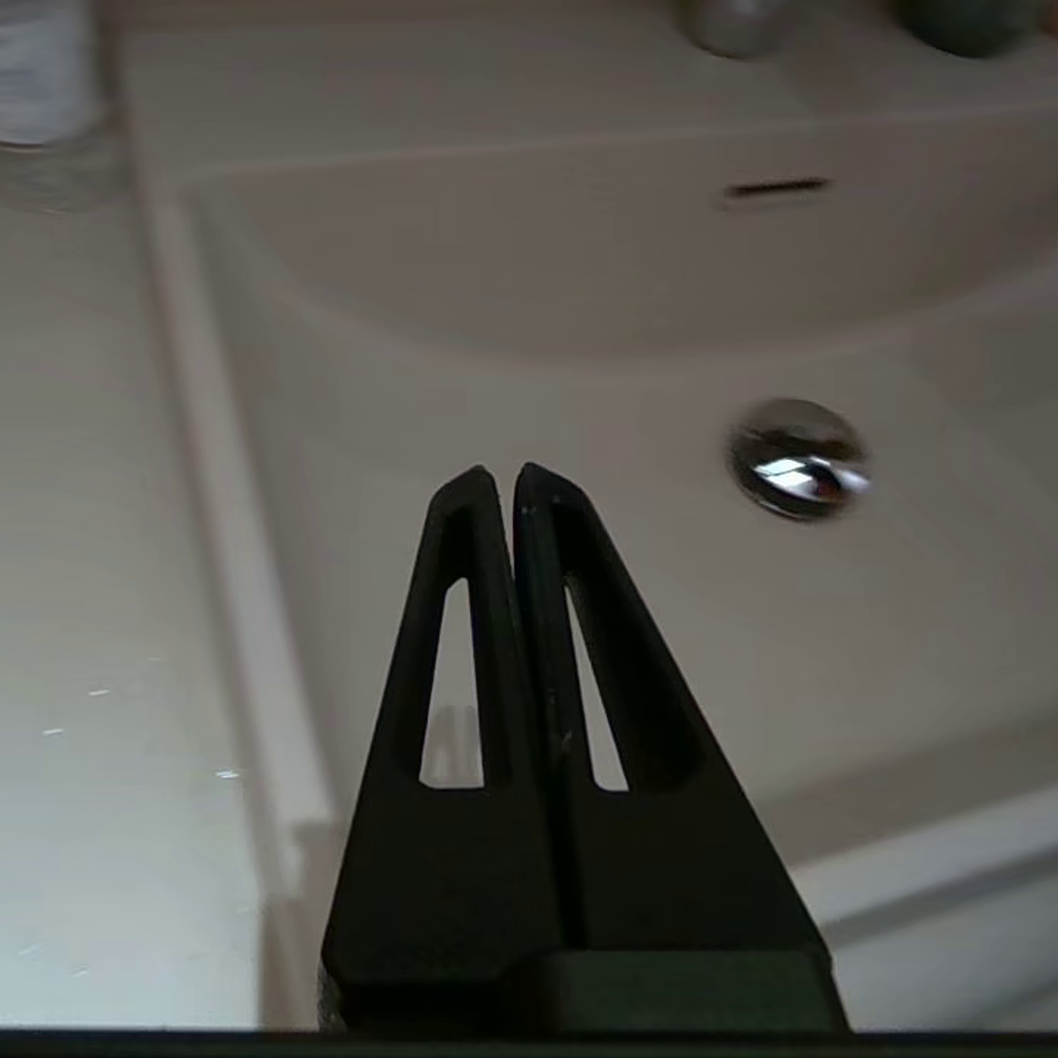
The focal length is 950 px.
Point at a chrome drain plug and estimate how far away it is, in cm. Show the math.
Location: (794, 450)
Endpoints: (749, 411), (846, 507)
Apparent size = sqrt((846 - 749)^2 + (507 - 411)^2) = 136 px
Actual size: about 6.8 cm
Distance = focal length * actual size / apparent size = 950 * 6.8 / 136 = 47.5 cm
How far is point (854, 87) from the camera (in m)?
0.48
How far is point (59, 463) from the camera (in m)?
0.36
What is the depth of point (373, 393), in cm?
43.7
